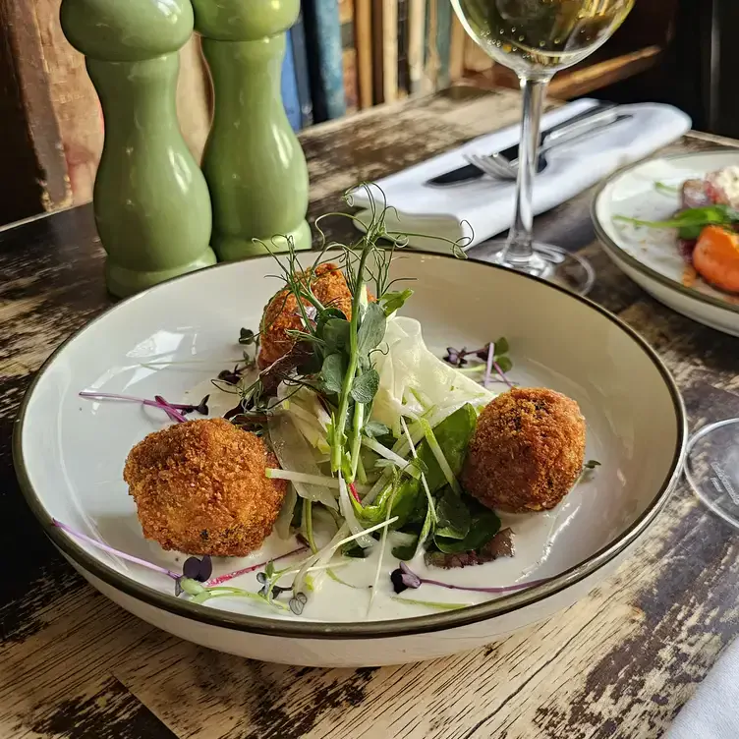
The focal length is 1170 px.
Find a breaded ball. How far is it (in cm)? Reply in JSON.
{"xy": [203, 487], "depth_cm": 41.5}
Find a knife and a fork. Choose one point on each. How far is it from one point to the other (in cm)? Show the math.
Knife: pixel (547, 136), depth ≈ 69.5 cm
Fork: pixel (510, 167), depth ≈ 64.6 cm
Gap across the image ≈ 3.9 cm
Depth gap = 69.5 - 64.6 = 4.9 cm
Straight-line distance = √(gap across the image² + depth gap²) = √(3.9² + 4.9²) = 6.3 cm
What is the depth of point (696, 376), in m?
0.515
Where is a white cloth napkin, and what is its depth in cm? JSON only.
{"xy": [498, 197], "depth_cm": 62.1}
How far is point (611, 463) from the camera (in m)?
0.461
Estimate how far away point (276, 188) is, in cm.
56.0
